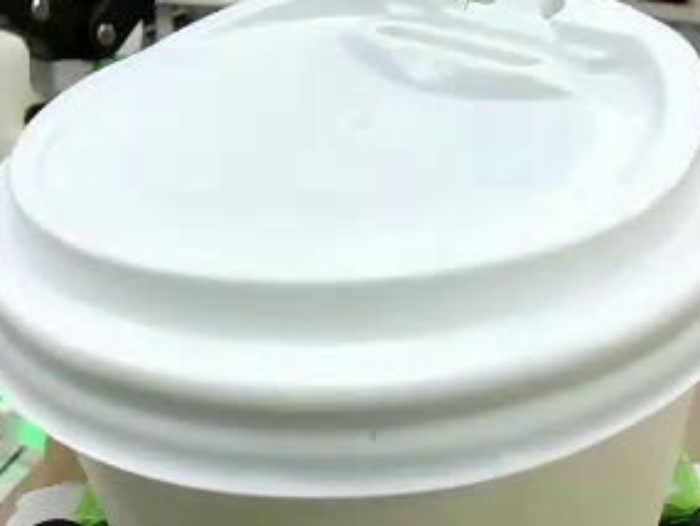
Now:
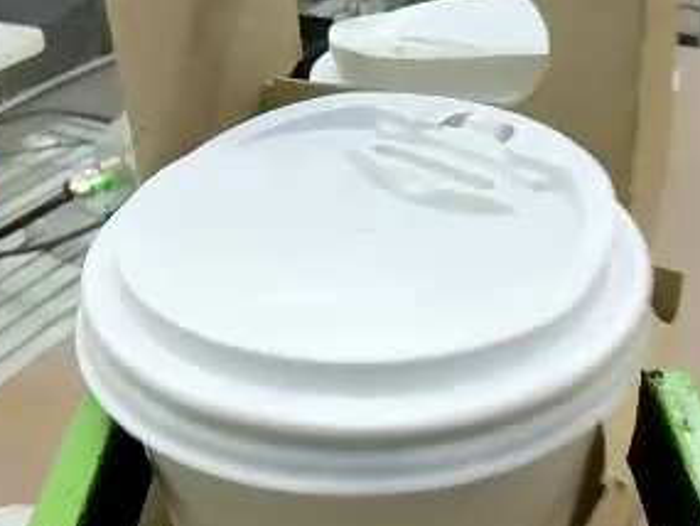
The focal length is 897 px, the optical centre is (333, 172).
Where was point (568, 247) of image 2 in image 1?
on the gripper
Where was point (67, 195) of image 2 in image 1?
out of view
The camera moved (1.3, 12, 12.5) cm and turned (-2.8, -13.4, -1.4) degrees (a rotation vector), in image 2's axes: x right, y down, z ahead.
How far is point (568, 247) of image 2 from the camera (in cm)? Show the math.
In image 1: it moves with the camera, so can't triangulate
Estimated depth ≈ 10.2 cm
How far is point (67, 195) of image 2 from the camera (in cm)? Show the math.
In image 1: out of view, so can't triangulate
Estimated depth ≈ 72.6 cm
